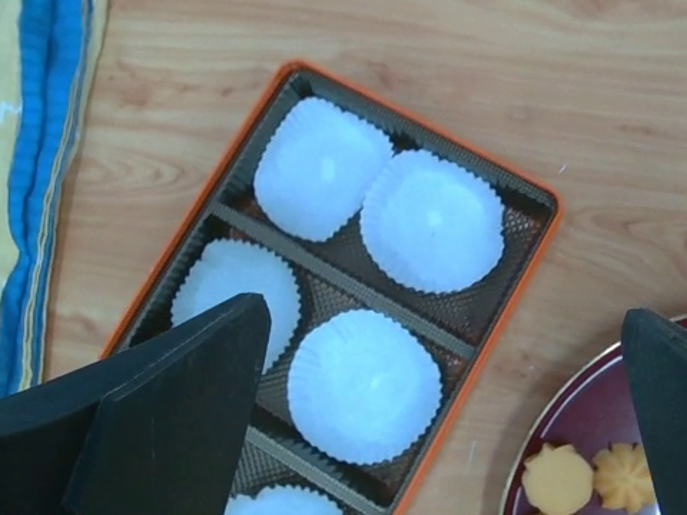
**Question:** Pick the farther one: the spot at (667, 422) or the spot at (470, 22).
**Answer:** The spot at (470, 22), by depth.

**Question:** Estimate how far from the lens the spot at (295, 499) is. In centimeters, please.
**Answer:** 37.9 centimetres.

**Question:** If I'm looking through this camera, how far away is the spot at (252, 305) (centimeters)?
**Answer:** Estimated at 14.8 centimetres.

